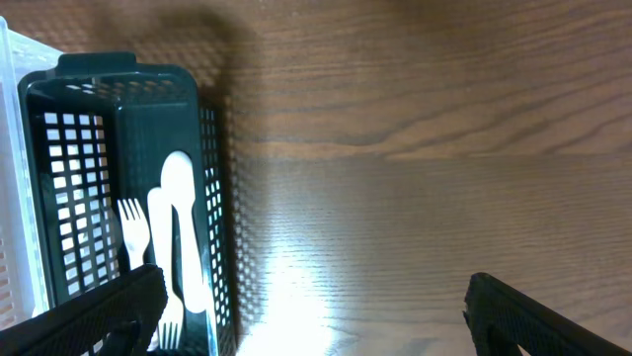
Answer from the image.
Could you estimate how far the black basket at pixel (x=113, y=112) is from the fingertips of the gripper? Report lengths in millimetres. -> 290 mm
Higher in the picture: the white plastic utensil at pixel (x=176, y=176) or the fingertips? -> the white plastic utensil at pixel (x=176, y=176)
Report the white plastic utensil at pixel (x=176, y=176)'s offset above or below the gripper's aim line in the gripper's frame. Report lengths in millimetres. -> 53 mm down
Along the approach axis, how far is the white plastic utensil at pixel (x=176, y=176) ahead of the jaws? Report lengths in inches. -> 7.9 in
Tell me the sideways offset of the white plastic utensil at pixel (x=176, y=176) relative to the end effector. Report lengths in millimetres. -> 129 mm left
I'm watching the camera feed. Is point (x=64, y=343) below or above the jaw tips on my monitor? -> below
